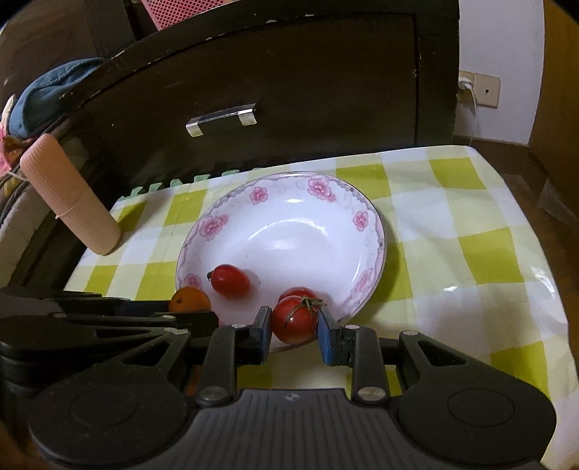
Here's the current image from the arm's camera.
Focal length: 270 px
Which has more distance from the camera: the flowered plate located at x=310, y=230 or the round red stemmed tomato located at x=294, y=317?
The flowered plate
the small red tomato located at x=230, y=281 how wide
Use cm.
3.4 cm
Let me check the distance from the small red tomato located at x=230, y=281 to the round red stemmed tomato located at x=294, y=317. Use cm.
9.9 cm
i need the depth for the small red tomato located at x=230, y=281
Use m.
0.218 m
